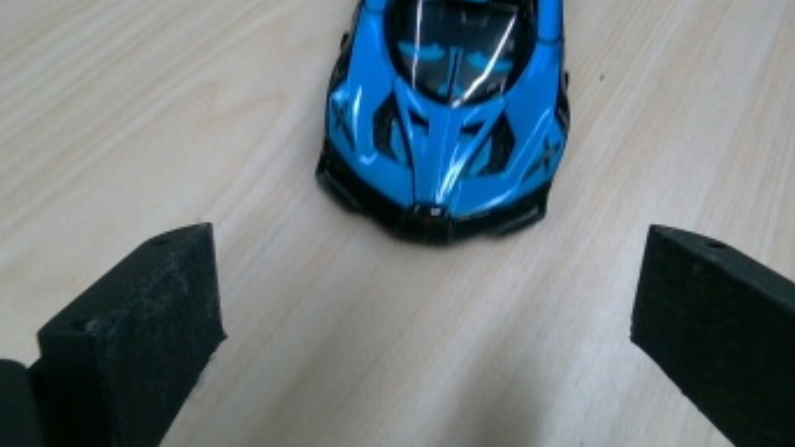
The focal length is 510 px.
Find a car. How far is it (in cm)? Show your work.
Position in the image: (448, 105)
Edge pixels: (327, 90), (566, 90)
Size in the image = 566 − 327 = 239 px
Actual size ≈ 6.9 cm
Distance from the camera = focal length × actual size / size in the image = 510 × 6.9 / 239 = 14.7 cm
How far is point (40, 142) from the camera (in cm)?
15.2
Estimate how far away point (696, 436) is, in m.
0.123
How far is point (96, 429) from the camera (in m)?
0.063
